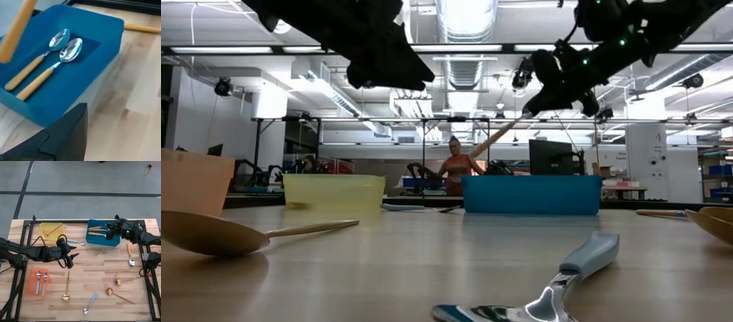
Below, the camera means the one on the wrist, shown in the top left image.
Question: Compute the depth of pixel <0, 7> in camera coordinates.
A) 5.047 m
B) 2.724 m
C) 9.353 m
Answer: B

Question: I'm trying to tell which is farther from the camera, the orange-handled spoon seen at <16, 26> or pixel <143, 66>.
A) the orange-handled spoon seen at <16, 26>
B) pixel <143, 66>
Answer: B

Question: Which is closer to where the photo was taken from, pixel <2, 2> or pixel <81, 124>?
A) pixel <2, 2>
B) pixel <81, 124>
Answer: B

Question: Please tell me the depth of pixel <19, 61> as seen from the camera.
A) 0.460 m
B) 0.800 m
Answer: A

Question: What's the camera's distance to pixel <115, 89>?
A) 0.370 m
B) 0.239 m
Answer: A

